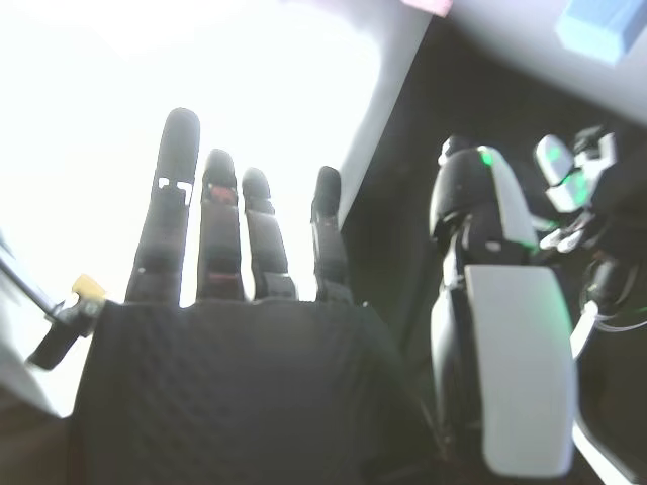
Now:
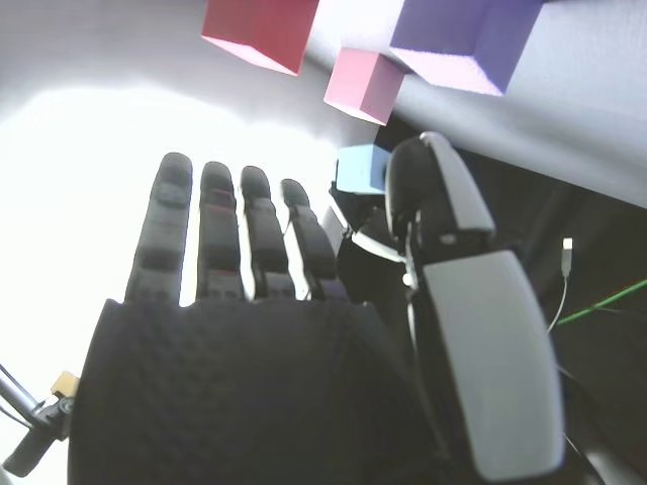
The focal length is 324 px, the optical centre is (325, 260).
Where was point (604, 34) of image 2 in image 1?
out of view
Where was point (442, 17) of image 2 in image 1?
out of view
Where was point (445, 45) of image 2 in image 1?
out of view
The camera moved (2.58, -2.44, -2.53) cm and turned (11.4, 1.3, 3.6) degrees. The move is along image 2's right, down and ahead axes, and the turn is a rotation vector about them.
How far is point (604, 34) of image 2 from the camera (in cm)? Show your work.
Same point in image 1: out of view, so can't triangulate
Depth by eye ≈ 15.3 cm
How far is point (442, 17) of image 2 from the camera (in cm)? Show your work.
Same point in image 1: out of view, so can't triangulate
Depth by eye ≈ 13.4 cm
